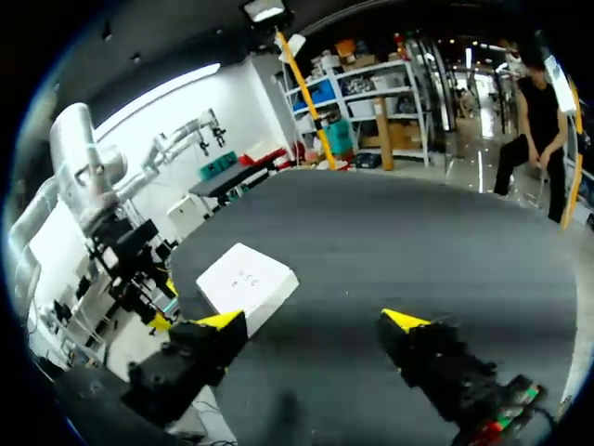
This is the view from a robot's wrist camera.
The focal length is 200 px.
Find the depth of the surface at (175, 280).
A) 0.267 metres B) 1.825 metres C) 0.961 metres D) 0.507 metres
D)
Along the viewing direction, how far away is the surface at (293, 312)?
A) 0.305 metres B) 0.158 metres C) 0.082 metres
A)
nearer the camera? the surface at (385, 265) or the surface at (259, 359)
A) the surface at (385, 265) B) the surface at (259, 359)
B)
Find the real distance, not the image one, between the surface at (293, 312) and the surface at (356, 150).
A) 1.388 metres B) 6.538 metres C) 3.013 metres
C)
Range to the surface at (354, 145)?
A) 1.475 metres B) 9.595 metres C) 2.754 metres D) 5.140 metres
C)
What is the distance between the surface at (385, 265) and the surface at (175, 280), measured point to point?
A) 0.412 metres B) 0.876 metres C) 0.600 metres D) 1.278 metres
C)
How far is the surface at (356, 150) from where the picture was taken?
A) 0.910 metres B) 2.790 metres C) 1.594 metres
B)
